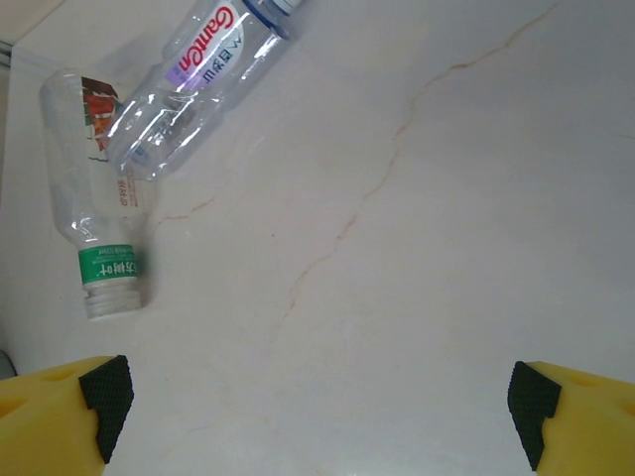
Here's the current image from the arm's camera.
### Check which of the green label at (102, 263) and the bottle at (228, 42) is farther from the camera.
green label

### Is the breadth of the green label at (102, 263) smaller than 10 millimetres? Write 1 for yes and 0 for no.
0

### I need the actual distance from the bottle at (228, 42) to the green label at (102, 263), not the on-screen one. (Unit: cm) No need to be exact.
19

